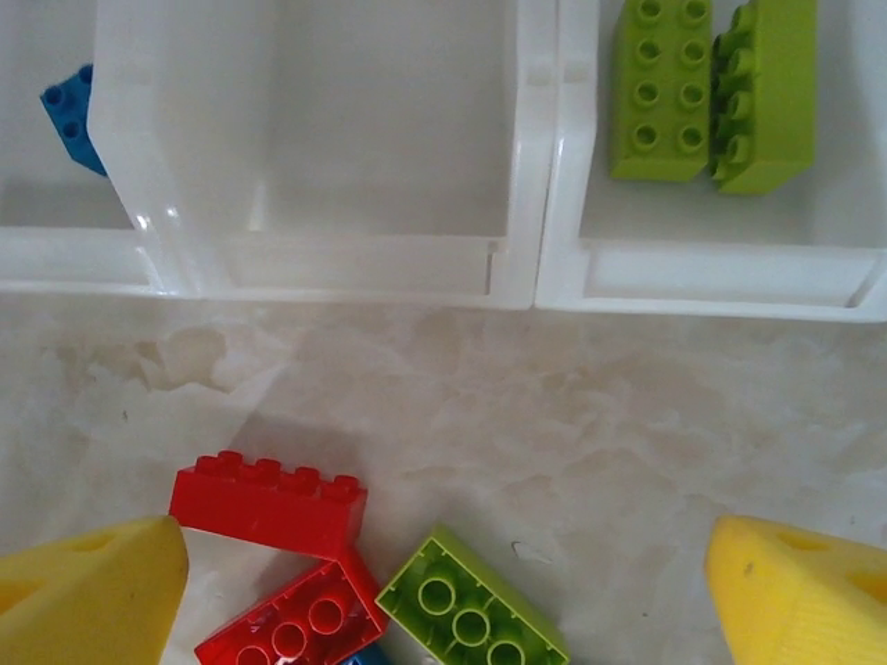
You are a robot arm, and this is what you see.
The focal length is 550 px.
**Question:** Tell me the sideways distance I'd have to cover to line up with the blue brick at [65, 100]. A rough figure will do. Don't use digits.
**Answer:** left fifteen centimetres

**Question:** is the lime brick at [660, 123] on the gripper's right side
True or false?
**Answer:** true

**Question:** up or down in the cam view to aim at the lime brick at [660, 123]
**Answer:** up

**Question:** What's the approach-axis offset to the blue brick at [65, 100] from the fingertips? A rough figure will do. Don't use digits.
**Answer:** sixteen centimetres

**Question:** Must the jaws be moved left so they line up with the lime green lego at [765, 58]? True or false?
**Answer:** false

